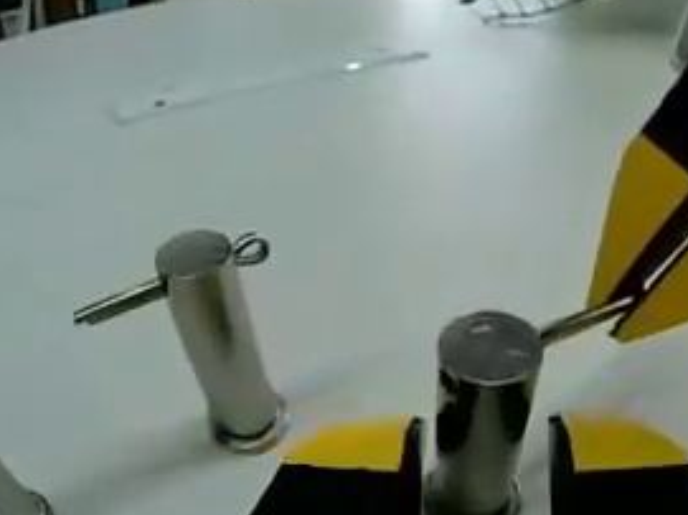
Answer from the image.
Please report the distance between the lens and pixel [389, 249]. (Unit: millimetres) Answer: 233mm.
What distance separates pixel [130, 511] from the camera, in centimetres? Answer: That's 13.6cm.
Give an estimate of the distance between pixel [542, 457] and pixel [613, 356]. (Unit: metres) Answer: I get 0.052m.
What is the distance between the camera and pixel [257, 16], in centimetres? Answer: I'd estimate 68.6cm.
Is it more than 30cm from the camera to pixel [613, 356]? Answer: no
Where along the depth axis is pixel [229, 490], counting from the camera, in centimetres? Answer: It's about 14.2cm away.
